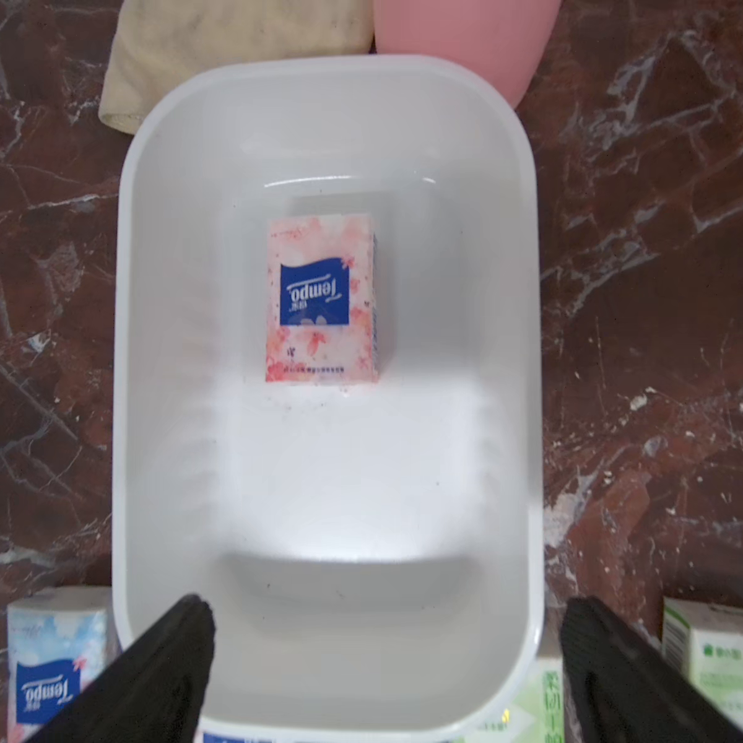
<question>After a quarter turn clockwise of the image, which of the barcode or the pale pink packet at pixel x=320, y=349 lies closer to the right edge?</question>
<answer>the pale pink packet</answer>
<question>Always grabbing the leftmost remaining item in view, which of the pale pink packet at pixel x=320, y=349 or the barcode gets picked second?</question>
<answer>the barcode</answer>
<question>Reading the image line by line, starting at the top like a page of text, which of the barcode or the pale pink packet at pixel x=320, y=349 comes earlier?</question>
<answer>the pale pink packet</answer>
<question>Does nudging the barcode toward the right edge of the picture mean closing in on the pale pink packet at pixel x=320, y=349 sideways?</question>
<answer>no</answer>
